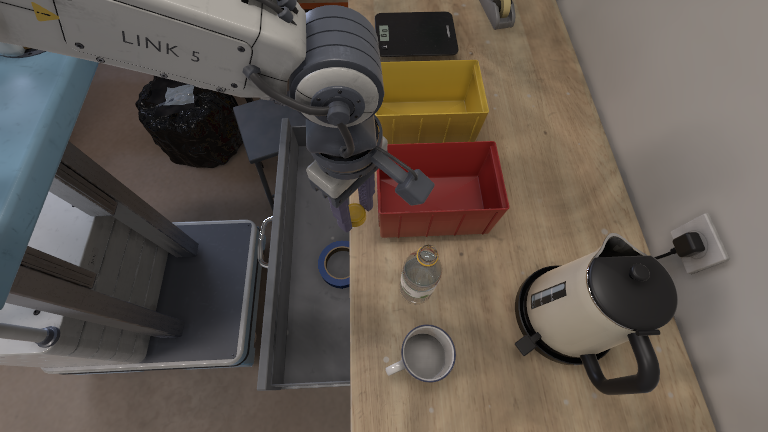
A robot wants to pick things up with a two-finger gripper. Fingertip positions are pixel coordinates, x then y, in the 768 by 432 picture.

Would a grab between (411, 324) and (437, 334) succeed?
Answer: No

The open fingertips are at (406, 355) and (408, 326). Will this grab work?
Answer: No

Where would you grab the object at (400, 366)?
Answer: [[404, 376], [419, 323]]

